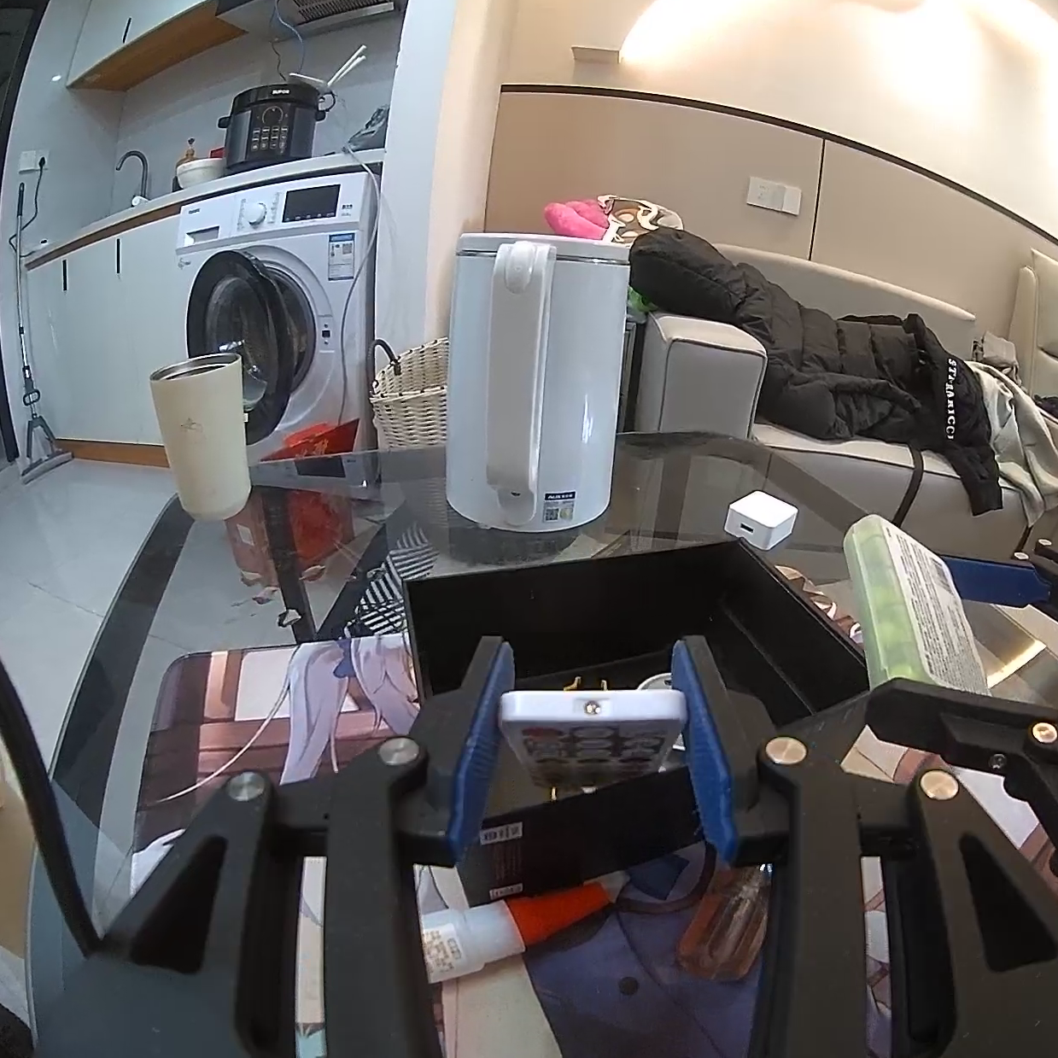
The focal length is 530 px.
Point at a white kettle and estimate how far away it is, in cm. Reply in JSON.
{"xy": [538, 308], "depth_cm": 27.9}
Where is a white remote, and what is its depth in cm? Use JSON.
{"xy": [576, 739], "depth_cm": 10.8}
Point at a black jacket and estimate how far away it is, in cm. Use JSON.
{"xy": [879, 377], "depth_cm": 107.6}
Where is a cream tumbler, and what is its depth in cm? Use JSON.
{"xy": [196, 396], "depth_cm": 30.2}
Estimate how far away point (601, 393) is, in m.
0.390
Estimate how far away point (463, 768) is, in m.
0.075
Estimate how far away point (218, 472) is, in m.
0.344
